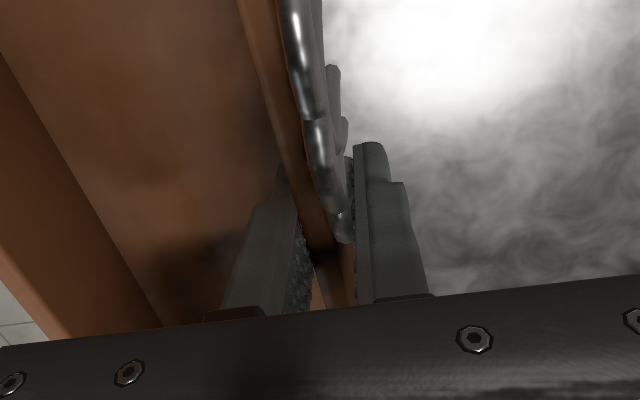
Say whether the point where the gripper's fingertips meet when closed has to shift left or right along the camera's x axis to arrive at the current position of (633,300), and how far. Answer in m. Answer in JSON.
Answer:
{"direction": "right", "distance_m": 0.036}

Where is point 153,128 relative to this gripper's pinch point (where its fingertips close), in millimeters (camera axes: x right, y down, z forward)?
(-62, -15, -6)

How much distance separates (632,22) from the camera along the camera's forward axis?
331 millimetres

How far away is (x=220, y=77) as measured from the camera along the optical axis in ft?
0.446

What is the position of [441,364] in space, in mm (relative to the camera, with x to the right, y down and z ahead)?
(16, 21, 55)

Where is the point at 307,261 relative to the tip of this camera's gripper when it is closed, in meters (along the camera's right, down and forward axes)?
(-0.009, 0.026, -0.034)

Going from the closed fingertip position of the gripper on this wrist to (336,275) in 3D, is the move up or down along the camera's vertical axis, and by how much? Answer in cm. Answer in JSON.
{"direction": "down", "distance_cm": 3.1}

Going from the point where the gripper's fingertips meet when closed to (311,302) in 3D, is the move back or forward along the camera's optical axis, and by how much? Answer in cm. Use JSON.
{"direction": "forward", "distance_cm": 3.5}

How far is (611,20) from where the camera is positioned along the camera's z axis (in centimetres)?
33.1

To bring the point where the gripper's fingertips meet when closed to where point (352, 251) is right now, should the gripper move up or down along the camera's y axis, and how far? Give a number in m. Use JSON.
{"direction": "down", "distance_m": 0.029}

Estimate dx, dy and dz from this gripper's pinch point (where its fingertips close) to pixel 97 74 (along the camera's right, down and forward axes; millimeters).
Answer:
(-77, -31, -15)

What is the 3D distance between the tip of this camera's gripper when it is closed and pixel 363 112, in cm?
24.1

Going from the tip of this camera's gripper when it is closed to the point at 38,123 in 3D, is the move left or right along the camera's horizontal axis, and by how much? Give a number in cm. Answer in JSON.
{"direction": "left", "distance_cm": 10.1}

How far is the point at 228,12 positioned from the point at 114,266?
4.32 inches

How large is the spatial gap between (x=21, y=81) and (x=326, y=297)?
121 mm

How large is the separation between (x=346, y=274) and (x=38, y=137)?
113 millimetres

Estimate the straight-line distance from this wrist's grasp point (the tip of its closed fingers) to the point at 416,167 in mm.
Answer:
271

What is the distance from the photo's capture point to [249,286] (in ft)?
0.310

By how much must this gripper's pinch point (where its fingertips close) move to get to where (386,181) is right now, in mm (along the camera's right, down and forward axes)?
(13, 4, -32)

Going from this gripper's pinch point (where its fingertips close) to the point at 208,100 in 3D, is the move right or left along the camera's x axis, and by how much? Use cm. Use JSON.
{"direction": "left", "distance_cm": 4.2}
